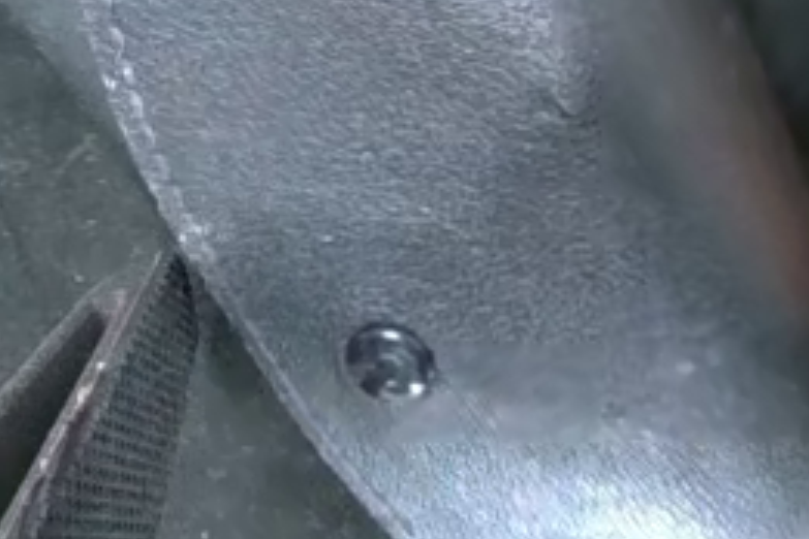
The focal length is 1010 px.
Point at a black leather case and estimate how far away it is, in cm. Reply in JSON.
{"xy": [534, 215], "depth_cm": 9.3}
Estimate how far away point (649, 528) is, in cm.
11.0
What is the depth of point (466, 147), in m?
0.09
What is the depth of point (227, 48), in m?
0.09
